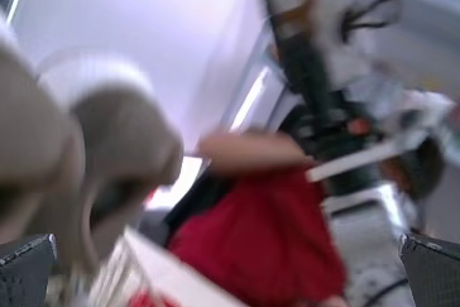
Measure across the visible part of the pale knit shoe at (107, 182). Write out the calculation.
Physical size ≈ 12.3 cm
Edge pixels: (104, 258), (114, 54)
Size in pixels = √((114 - 104)² + (258 - 54)²) = 204 px
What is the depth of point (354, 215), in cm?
38.7
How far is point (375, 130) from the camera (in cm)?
38.2
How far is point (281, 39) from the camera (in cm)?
37.6
